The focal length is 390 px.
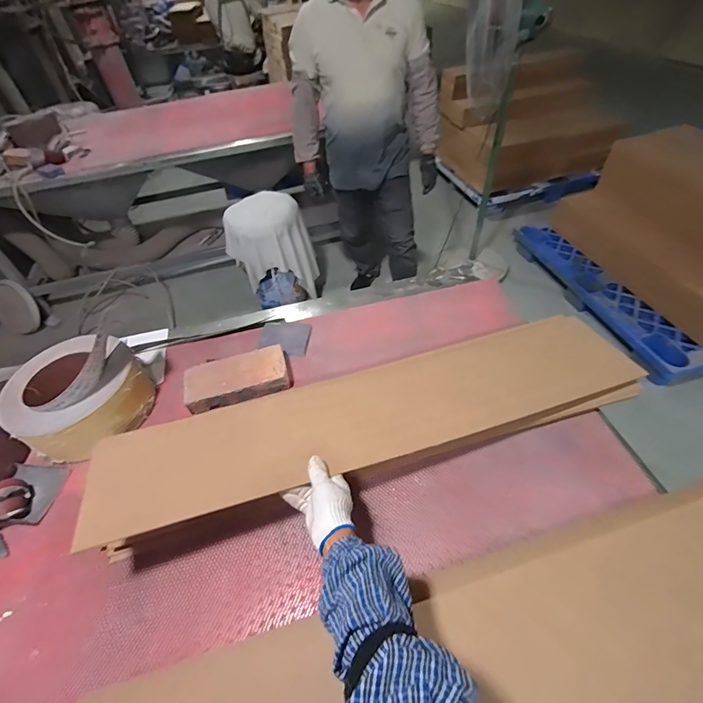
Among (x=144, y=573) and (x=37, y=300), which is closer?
(x=144, y=573)

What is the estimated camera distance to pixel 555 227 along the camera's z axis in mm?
2153

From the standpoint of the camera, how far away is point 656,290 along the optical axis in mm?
1724

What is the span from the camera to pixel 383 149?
1.526 m

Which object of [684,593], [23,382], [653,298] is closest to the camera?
[684,593]

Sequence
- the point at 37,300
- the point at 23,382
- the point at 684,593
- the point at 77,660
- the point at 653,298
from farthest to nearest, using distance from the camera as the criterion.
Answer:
the point at 37,300
the point at 653,298
the point at 23,382
the point at 77,660
the point at 684,593

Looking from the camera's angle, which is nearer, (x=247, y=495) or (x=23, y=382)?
(x=247, y=495)

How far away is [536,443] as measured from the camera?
0.719 meters

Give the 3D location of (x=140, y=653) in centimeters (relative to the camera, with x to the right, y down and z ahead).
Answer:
(-30.9, 44.3, 56.5)

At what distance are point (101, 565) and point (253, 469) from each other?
1.030 feet

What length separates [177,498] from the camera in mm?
573

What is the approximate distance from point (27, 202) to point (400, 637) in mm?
2414

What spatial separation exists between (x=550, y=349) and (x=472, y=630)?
559 millimetres

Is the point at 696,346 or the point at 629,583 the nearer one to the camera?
the point at 629,583

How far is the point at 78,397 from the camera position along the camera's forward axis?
28.85 inches

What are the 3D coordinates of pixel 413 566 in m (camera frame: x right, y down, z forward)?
(0.099, 0.343, 0.614)

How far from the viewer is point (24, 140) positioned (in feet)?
6.415

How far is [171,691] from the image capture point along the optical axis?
0.507 meters

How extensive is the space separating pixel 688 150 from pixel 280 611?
2.364 m

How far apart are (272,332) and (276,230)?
0.912 meters

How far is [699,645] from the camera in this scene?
18.62 inches

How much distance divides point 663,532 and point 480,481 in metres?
0.255

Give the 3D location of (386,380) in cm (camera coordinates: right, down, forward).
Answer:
(6.9, 5.6, 75.3)
